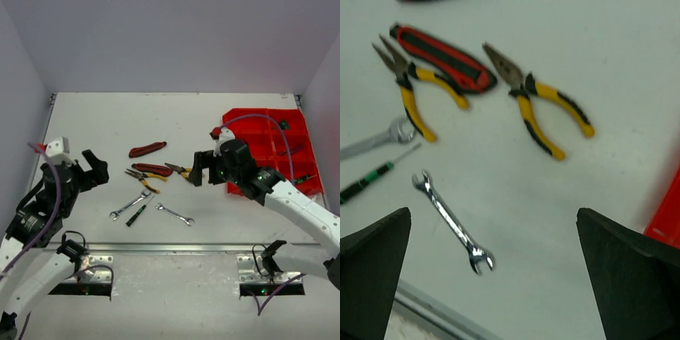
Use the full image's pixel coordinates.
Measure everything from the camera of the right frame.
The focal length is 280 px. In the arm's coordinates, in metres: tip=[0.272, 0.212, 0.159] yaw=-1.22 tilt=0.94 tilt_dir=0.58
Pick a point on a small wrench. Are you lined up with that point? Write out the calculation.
Small wrench: at (453, 227)
Where the gripper would land if it went straight down: (539, 202)
Gap right in the image ≈ -0.104 m
Gap up in the image ≈ -0.030 m
Image right, in the arm's axes = (cos(yaw), sin(yaw)) = (cos(-1.22), sin(-1.22)) = (0.344, -0.939)
Image up, in the arm's axes = (-sin(yaw), cos(yaw)) = (0.939, 0.344)
Move = gap right × image right + gap up × image up = -0.104 × (0.344, -0.939) + (-0.030) × (0.939, 0.344) = (-0.064, 0.087) m
Target = tip + move = (0.272, 0.212) + (-0.064, 0.087) = (0.208, 0.299) m
Distance to move = √((-0.064)² + 0.087²) = 0.108 m
Lined up (within 0.02 m)? 0.108 ≥ 0.02, so no
